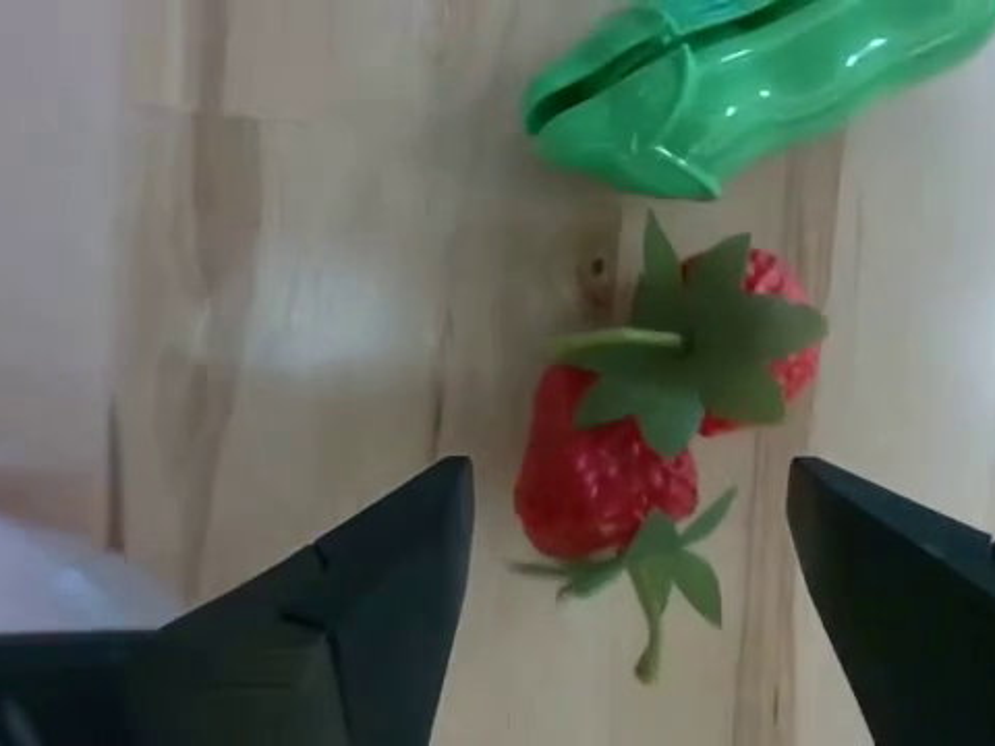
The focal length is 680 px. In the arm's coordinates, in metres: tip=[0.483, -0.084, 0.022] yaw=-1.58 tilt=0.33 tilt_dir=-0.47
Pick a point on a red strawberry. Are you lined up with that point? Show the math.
Red strawberry: pixel (595, 477)
Going straight down, the gripper lands at: (642, 474)
Error right in the image ~ -0.008 m
Error up in the image ~ 0.000 m
Image right, in the arm's axes = (cos(yaw), sin(yaw)) = (cos(-1.58), sin(-1.58)) = (-0.009, -1.000)
Image up, in the arm's axes = (-sin(yaw), cos(yaw)) = (1.000, -0.009)
Move = error right * image right + error up * image up = -0.008 * (-0.009, -1.000) + 0.000 * (1.000, -0.009) = (0.000, 0.008) m
Goal = tip + move = (0.483, -0.084) + (0.000, 0.008) = (0.483, -0.076) m
Length of the move = sqrt(0.000**2 + 0.008**2) = 0.008 m
Lined up (within 0.02 m)? 0.008 < 0.02, so yes
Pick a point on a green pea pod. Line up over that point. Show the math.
Green pea pod: pixel (701, 81)
Going straight down, the gripper lands at: (642, 474)
Error right in the image ~ 0.007 m
Error up in the image ~ 0.063 m
Image right, in the arm's axes = (cos(yaw), sin(yaw)) = (cos(-1.58), sin(-1.58)) = (-0.009, -1.000)
Image up, in the arm's axes = (-sin(yaw), cos(yaw)) = (1.000, -0.009)
Move = error right * image right + error up * image up = 0.007 * (-0.009, -1.000) + 0.063 * (1.000, -0.009) = (0.063, -0.008) m
Goal = tip + move = (0.483, -0.084) + (0.063, -0.008) = (0.546, -0.092) m
Length of the move = sqrt(0.063**2 + (-0.008)**2) = 0.064 m
Lined up already (within 0.02 m)? 0.064 >= 0.02, so no
